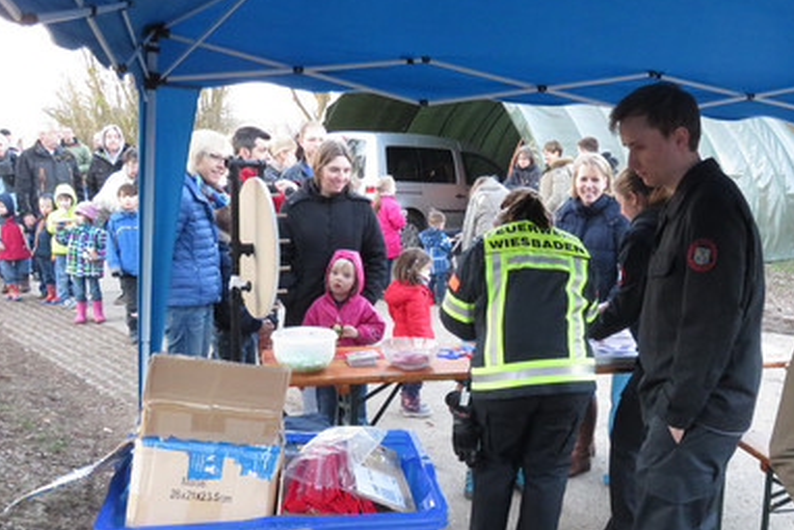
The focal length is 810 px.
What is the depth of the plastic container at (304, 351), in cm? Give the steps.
Endpoints: (271, 348), (336, 348)
Real span ≈ 28.7 cm
Span in pixels = 336 - 271 = 65 px
Depth = focal length × real span / span in pixels = 810 × 28.7 / 65 = 357.6 cm
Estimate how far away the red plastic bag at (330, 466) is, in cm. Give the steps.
Endpoints: (280, 509), (379, 509)
Real span ≈ 20.3 cm
Span in pixels = 379 - 280 = 99 px
Depth = focal length × real span / span in pixels = 810 × 20.3 / 99 = 166.1 cm
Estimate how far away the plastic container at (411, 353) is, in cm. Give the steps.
Endpoints: (381, 351), (436, 351)
Real span ≈ 25.8 cm
Span in pixels = 436 - 381 = 55 px
Depth = focal length × real span / span in pixels = 810 × 25.8 / 55 = 380.0 cm
